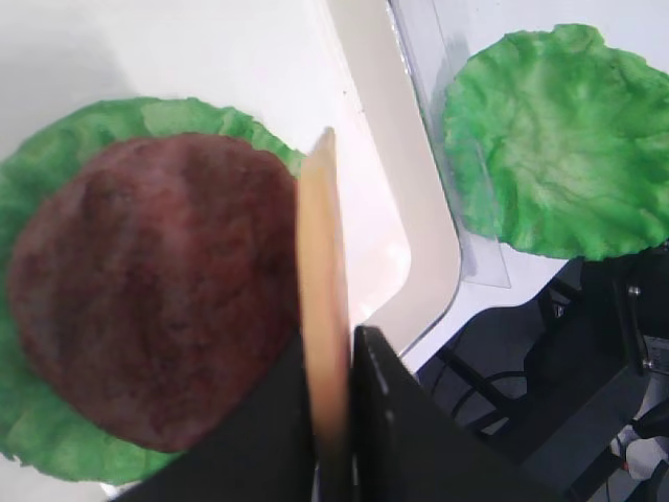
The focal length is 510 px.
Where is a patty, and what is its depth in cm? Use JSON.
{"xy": [154, 305], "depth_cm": 13.5}
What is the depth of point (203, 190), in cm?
13.8
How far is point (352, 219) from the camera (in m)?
0.229
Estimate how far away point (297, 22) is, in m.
0.203
